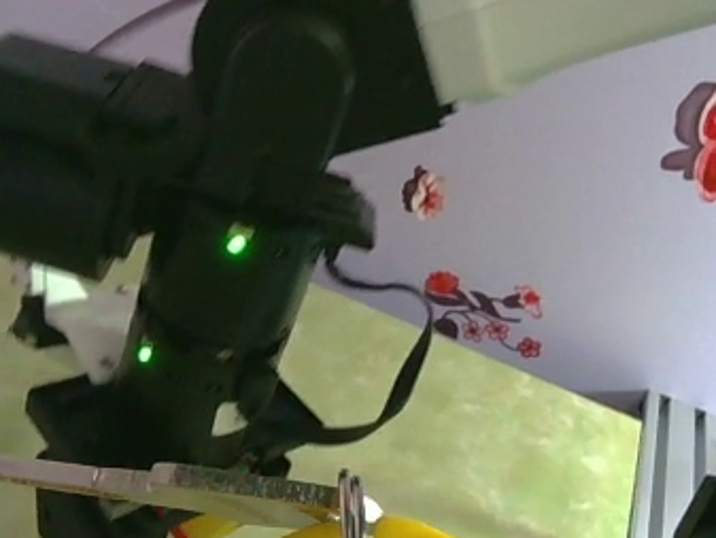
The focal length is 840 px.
Q: If I'm looking through this camera, how far away is point (317, 507)? Answer in centimetres. Digits only.
A: 9.1
Q: am i right that point (126, 154) is further from camera than point (532, 462)
(yes/no)
A: no
Q: How far off is point (92, 96) from whoever took this picture? Answer in centimetres. Digits only.
A: 24.3
Q: How far from point (532, 462) is point (317, 507)? Answer in centimetres. Digits only.
A: 53.2
Q: I need to know which of point (239, 488) and point (672, 183) is farther from the camera.
A: point (672, 183)
Q: distance from camera to point (115, 83)? Answer in centimetres. Digits only.
A: 25.5
Q: how far point (92, 96) from point (126, 154)
Answer in centimetres. Digits only.
A: 2.1
